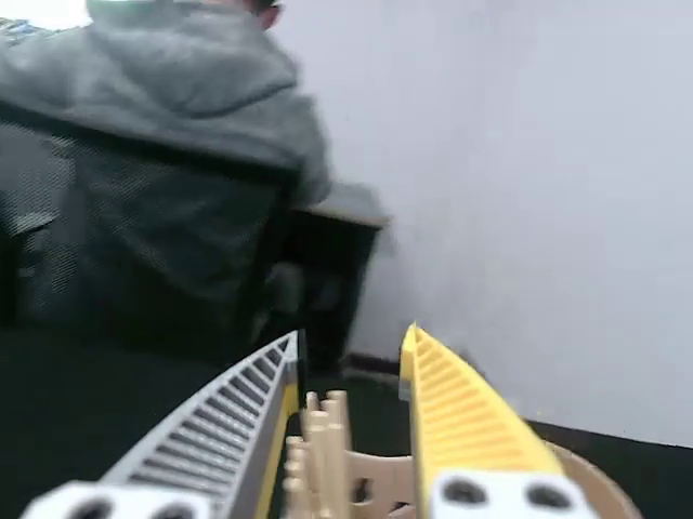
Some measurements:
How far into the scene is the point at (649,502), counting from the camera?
19.6 in
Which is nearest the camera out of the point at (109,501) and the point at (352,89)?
The point at (109,501)
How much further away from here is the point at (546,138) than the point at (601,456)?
25.4 in
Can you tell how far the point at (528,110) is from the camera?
50.3 in
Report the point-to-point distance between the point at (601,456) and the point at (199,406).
23.3 in
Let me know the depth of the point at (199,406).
3.8 in
